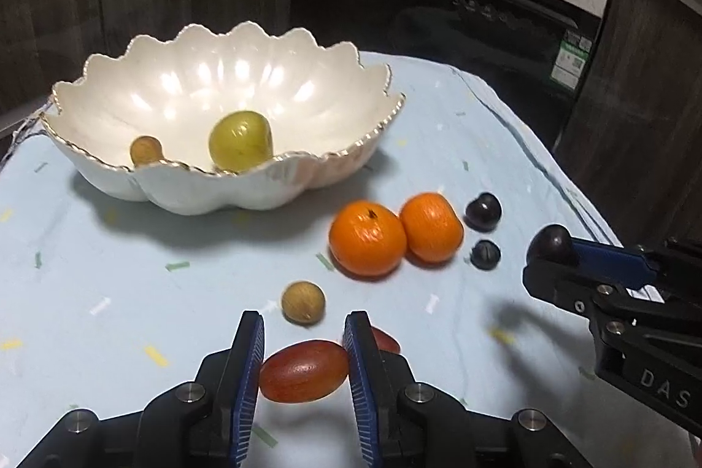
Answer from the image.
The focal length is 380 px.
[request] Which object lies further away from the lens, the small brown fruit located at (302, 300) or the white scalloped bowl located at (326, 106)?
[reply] The white scalloped bowl.
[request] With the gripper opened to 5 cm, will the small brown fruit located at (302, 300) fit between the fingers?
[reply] Yep.
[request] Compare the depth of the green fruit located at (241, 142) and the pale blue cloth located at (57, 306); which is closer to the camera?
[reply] The pale blue cloth.
